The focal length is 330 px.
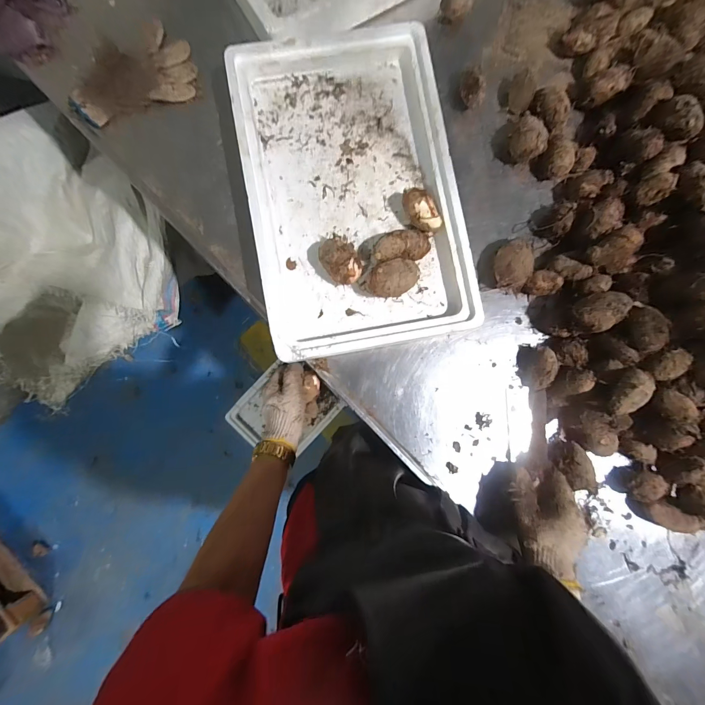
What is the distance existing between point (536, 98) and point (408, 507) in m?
0.617

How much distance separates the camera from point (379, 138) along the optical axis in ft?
1.682

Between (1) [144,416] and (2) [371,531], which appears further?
(1) [144,416]

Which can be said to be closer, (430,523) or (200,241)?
(430,523)

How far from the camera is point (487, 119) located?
0.533 meters

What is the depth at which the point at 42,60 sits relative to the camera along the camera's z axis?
0.518 m

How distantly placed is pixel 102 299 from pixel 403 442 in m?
0.681

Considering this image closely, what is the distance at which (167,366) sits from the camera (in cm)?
124.3

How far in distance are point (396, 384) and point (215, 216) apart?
379 mm

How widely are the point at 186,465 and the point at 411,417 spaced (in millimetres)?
1075

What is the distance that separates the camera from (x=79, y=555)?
47.40 inches

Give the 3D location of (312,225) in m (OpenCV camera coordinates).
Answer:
(-0.061, -0.191, 0.503)

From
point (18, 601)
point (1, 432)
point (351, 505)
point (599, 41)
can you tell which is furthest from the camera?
point (1, 432)

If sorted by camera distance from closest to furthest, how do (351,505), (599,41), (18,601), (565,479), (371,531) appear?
(371,531)
(351,505)
(565,479)
(599,41)
(18,601)

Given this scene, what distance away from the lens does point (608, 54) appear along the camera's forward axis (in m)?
0.502

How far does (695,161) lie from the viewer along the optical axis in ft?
1.427

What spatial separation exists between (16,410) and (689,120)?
194.5 centimetres

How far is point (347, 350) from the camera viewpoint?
0.462 meters

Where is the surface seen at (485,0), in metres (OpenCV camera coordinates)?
(0.213, -0.565, 0.535)

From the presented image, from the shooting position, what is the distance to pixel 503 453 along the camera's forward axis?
1.628ft

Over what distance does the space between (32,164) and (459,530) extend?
3.348 ft

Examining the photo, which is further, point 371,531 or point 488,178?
point 488,178

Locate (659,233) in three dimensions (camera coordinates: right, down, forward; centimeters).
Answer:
(43.3, -16.8, 46.9)
